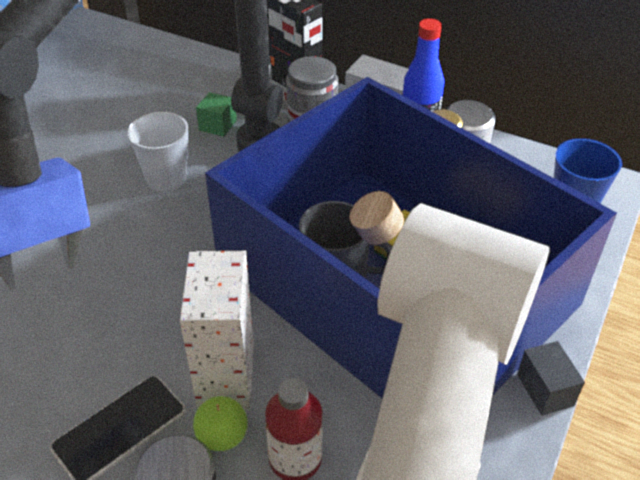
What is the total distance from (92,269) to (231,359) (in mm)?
329

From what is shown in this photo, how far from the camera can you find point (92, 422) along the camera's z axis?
902 millimetres

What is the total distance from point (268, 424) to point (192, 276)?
0.584 ft

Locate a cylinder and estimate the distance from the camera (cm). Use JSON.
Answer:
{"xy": [376, 218], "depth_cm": 95.1}

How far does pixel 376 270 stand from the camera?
1.042m

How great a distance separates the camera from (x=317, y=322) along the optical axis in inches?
37.63

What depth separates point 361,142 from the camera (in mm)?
1176

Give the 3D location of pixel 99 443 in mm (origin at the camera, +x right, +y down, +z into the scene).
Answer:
(-250, 231, 884)

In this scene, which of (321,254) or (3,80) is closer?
(3,80)

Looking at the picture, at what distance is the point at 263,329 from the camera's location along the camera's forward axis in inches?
39.74

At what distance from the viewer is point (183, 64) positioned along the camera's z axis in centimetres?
144.0

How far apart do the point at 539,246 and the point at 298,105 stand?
0.725 m

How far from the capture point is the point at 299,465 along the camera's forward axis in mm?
834

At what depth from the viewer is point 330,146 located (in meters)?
1.121

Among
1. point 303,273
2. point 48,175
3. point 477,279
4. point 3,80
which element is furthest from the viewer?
point 303,273

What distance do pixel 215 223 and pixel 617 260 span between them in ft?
1.854

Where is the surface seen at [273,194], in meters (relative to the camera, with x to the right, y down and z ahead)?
(-0.065, -0.063, 1.079)

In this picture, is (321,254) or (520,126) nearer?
(321,254)
